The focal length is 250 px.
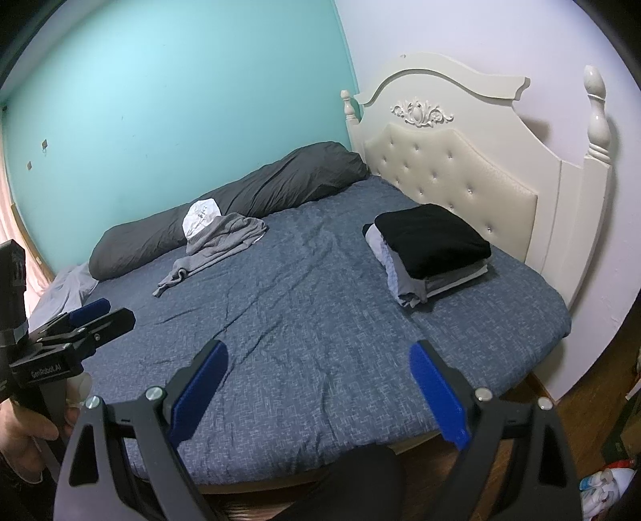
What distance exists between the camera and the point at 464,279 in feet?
1.736

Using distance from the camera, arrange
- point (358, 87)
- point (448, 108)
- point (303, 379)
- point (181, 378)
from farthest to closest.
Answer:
point (358, 87) > point (448, 108) > point (303, 379) > point (181, 378)

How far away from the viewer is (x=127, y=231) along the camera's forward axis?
118.9 cm

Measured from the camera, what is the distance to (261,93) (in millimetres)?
1139

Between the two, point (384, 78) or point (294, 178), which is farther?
point (294, 178)

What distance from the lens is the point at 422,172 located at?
87.6 centimetres

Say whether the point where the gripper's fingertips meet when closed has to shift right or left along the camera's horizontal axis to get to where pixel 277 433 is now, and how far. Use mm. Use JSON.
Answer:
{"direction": "left", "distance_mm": 83}

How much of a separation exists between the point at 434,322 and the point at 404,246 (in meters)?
0.188

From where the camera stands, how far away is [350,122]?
1.321m

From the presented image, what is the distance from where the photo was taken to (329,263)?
0.825 metres

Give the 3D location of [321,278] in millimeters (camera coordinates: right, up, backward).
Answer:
(7, -6, -772)

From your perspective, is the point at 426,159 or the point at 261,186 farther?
the point at 261,186

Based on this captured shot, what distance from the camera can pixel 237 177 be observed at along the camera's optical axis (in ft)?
4.537

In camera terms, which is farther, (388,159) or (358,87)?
(358,87)

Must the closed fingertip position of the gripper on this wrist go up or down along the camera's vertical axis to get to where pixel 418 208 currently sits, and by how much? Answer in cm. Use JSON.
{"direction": "up", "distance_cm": 24.1}

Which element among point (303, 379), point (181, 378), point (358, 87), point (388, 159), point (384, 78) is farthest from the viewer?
point (358, 87)

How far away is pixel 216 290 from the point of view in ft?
2.776

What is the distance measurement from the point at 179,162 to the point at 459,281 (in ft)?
5.151

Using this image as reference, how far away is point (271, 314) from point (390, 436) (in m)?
0.463

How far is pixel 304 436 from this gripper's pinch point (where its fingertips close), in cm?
35.8

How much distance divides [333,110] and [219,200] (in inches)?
35.23

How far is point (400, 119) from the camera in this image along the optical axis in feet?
2.798

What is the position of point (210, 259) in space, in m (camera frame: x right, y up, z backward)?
(-0.491, 0.080, -1.037)

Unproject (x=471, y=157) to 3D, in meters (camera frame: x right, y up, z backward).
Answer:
(0.467, 0.368, -0.590)

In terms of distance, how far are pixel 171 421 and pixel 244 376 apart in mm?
530

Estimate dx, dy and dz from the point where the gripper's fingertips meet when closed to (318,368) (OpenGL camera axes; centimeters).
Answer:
(-0.4, -16.0, -37.8)

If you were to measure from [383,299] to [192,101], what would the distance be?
1.501 m
